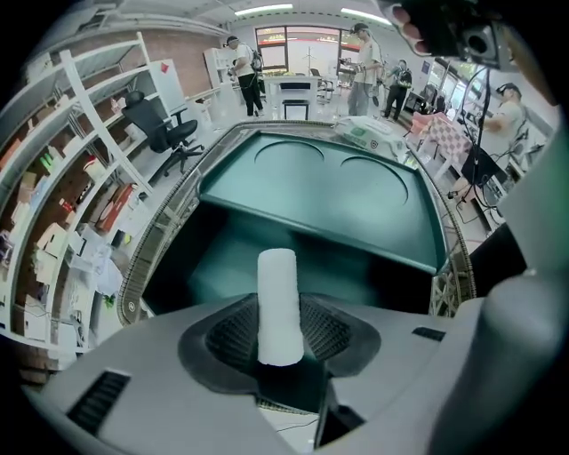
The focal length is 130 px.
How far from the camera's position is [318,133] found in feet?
1.15

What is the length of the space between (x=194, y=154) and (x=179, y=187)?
169.6 cm

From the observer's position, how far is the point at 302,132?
0.35 m

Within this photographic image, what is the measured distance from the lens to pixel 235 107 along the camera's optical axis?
2.78 m

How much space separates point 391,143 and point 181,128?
1.90m

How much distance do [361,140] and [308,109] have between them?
6.267ft

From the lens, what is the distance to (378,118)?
7.368ft

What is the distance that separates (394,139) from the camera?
23.4 centimetres

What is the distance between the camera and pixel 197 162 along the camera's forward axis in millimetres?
291

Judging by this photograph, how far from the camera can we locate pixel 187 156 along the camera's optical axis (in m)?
1.39

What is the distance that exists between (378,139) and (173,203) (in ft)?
1.59

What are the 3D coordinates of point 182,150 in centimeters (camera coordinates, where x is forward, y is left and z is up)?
(133.8, 127.1, 98.8)

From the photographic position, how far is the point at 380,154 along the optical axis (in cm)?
27.0

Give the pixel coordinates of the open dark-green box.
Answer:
(233, 252)

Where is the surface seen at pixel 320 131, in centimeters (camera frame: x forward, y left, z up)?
(35.6, -12.0, 29.9)
